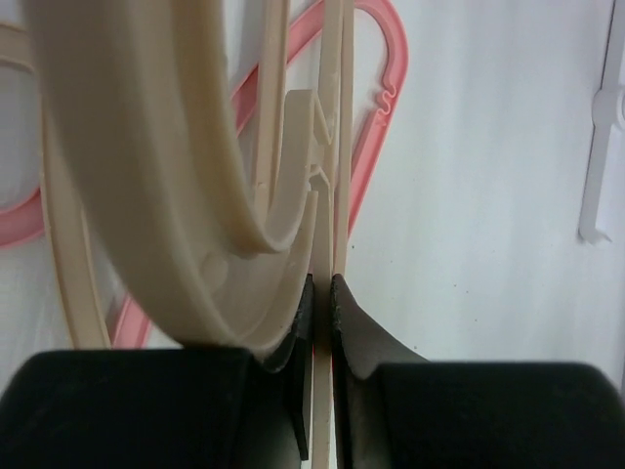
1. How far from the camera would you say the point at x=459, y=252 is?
The camera is 13.5 in from the point at x=459, y=252.
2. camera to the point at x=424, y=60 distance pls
The point at x=424, y=60 sits about 11.9 in away.
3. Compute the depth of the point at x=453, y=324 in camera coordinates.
The depth is 13.6 in.
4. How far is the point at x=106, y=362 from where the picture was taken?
It's roughly 1.4 in from the lens.
